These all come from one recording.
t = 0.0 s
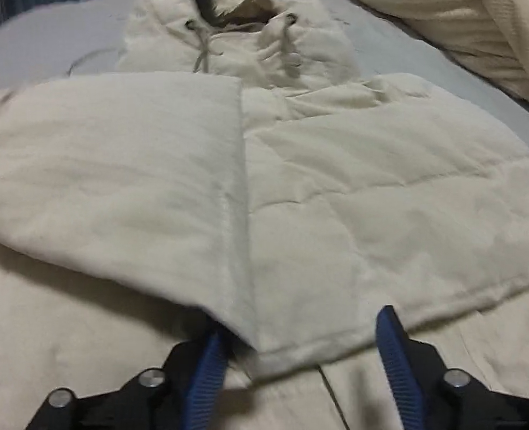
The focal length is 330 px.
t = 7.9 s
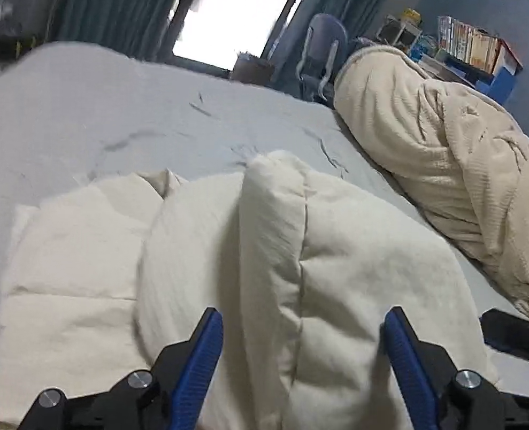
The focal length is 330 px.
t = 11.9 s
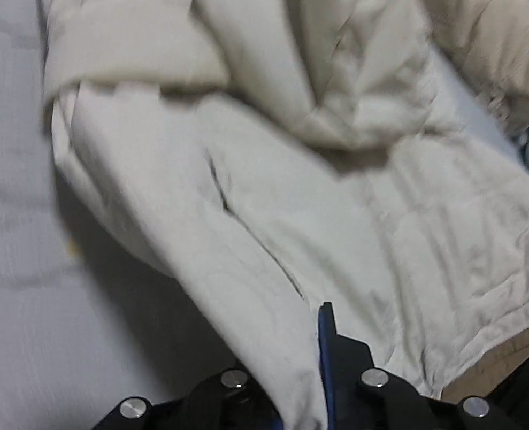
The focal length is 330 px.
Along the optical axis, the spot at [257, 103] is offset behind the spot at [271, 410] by 165 mm.
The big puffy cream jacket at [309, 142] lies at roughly 245 mm from the camera.
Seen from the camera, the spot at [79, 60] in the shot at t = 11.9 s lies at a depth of 185 mm.
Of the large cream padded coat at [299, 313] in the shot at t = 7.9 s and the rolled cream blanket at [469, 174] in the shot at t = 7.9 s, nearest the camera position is the large cream padded coat.
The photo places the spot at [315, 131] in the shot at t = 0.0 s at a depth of 240 mm.
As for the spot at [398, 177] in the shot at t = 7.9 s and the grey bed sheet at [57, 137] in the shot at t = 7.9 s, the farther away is the spot at [398, 177] in the shot at t = 7.9 s.
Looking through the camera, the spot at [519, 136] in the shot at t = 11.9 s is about 773 mm away.
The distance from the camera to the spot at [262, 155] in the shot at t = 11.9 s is 223 mm.
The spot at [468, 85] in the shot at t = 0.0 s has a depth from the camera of 506 mm.
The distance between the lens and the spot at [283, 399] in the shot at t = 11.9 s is 74 mm.
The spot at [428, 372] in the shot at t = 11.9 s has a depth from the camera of 243 mm.
